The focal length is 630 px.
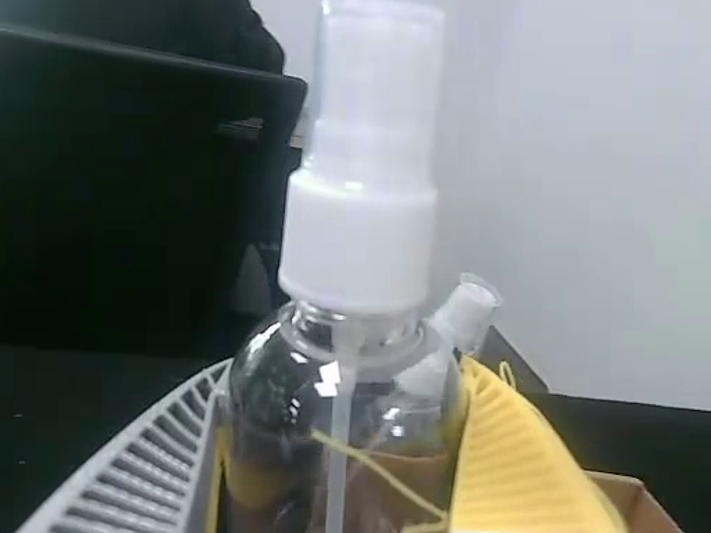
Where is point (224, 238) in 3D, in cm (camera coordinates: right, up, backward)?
(-12.2, 2.6, -58.0)

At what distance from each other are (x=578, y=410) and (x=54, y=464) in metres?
0.36

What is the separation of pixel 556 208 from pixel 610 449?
793 mm

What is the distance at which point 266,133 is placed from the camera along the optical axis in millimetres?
543

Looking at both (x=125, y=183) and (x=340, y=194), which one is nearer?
(x=340, y=194)

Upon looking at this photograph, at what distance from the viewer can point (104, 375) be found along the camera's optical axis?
0.39 metres

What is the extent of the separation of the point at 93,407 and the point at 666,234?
840mm

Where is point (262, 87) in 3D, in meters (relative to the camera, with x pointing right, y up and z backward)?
(-0.078, 0.149, -0.519)

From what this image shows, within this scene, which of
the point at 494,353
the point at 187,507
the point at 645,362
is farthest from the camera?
the point at 494,353

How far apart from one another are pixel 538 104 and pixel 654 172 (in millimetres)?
339

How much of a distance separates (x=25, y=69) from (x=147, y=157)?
108 mm

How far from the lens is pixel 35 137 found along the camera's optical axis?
0.47 m

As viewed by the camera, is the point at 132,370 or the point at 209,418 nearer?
the point at 209,418

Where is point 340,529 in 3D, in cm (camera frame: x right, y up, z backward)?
(-0.2, -4.1, -10.0)

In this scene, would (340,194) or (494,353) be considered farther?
(494,353)

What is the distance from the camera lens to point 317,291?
0.10 m

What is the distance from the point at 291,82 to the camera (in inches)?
20.89

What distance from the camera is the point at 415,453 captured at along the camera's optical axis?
0.10 m

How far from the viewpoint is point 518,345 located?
1296mm

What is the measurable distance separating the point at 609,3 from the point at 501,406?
110.2 centimetres

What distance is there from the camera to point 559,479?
93mm

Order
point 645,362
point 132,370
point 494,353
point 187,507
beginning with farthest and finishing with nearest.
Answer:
point 494,353
point 645,362
point 132,370
point 187,507

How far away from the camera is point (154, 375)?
397 mm
